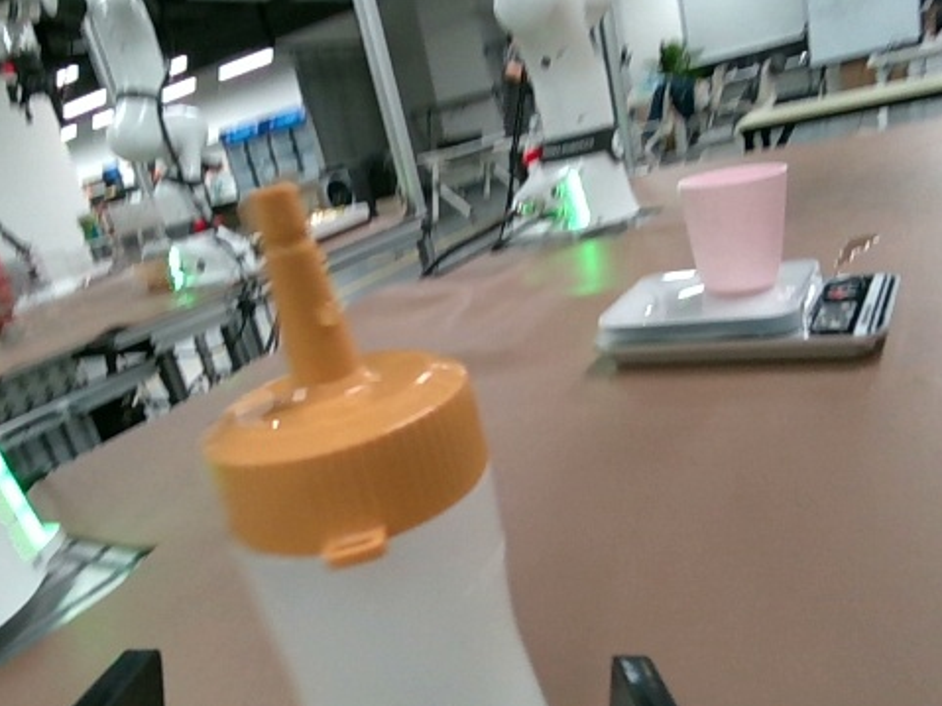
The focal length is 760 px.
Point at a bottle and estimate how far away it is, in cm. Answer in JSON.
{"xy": [400, 606], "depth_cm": 13.3}
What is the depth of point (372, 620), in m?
0.13
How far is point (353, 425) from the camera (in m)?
0.13
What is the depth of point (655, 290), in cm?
62.0
